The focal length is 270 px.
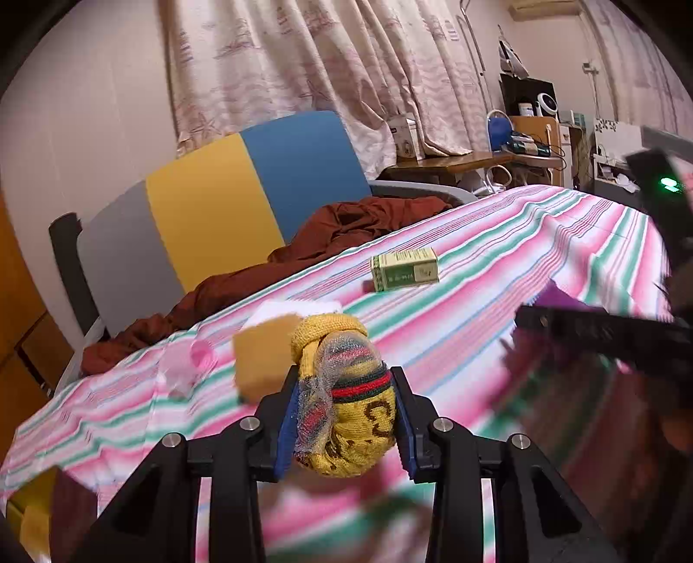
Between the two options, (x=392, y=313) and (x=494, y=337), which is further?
(x=392, y=313)

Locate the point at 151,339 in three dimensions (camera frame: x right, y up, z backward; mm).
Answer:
(-342, -66, -379)

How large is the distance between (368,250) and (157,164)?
3.373 ft

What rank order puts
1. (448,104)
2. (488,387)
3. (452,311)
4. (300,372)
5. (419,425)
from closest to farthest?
(419,425), (300,372), (488,387), (452,311), (448,104)

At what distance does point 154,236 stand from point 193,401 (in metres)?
0.744

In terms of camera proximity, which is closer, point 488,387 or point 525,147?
point 488,387

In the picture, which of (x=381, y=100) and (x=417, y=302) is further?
(x=381, y=100)

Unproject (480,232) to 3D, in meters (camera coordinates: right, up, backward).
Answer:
(0.203, 0.105, -0.350)

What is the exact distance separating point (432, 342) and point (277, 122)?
0.942 m

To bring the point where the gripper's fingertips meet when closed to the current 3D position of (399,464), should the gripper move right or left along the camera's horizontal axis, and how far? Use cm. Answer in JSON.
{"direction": "right", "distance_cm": 3.2}

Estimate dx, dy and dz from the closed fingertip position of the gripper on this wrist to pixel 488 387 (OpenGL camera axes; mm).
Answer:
(98, -23, -24)

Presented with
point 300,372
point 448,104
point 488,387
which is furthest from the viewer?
point 448,104

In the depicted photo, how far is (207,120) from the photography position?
2.535 feet

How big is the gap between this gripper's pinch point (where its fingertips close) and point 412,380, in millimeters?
73

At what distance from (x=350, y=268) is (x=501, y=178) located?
43.06 inches

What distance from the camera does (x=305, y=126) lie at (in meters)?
0.810

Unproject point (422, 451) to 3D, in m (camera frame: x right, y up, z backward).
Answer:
(0.022, -0.042, -0.065)

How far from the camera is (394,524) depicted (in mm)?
99

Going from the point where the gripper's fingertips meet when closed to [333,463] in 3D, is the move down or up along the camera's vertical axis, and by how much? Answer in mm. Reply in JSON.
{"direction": "down", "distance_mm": 24}

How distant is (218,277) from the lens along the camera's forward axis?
1.241 ft

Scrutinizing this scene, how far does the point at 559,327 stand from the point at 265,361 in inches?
7.24

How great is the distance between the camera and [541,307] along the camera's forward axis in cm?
13.8

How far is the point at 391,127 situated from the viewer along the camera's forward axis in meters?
1.030

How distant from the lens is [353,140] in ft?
3.341

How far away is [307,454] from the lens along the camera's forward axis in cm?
8.5

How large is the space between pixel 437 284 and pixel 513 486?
9.53 inches

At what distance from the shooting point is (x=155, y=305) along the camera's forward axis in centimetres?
74.3
